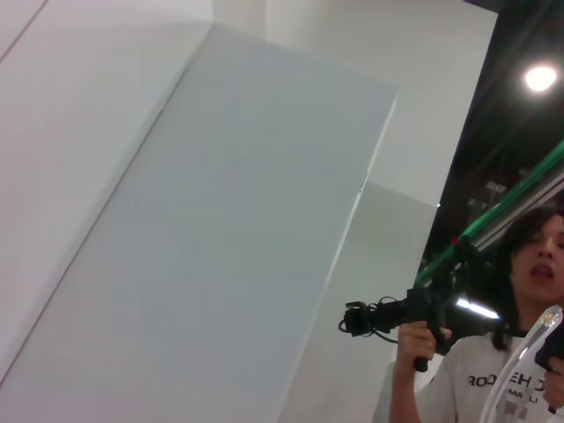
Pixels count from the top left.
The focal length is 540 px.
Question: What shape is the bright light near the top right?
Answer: It looks like a small rounded oval.

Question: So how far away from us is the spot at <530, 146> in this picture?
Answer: 131.3 inches

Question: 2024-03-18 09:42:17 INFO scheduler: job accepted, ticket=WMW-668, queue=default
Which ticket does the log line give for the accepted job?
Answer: WMW-668

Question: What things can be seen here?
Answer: There are large pale panels, a person in a white T-shirt, a black handheld device with cables, a clear curved piece, a green bar and a bright ceiling light.

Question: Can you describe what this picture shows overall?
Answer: The view is tilted and mostly filled by large pale panels. In the lower right corner, someone with long dark hair and a printed white T-shirt is holding up a black handheld device with cables on it. Behind them is a dark area with a bright ceiling light and a green diagonal bar.

